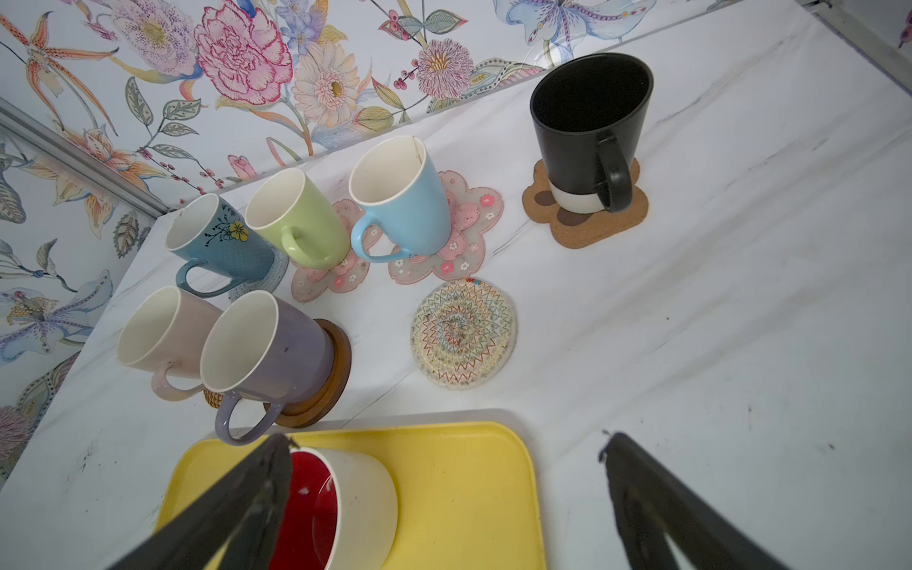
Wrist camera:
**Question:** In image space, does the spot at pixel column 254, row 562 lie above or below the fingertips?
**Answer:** Below.

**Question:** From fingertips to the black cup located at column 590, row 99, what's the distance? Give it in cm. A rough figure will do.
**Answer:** 30 centimeters.

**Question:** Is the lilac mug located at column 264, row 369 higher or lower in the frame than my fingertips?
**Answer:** Higher.

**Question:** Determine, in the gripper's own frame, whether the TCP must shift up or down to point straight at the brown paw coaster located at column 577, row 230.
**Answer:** Down.

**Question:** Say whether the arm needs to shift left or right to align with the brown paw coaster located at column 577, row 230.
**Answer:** Right.

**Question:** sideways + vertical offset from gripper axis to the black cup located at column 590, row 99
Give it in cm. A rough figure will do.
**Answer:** Right: 14 centimeters, up: 9 centimeters.

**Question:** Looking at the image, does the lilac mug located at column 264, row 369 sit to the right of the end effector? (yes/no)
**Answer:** No.

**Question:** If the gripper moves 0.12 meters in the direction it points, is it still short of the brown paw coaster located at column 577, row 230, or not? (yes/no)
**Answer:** Yes.

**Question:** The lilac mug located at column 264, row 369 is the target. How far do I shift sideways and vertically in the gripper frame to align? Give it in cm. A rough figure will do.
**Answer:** Left: 15 centimeters, down: 10 centimeters.

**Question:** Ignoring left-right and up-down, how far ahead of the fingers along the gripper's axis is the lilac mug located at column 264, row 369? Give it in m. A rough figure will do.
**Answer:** 0.14 meters.

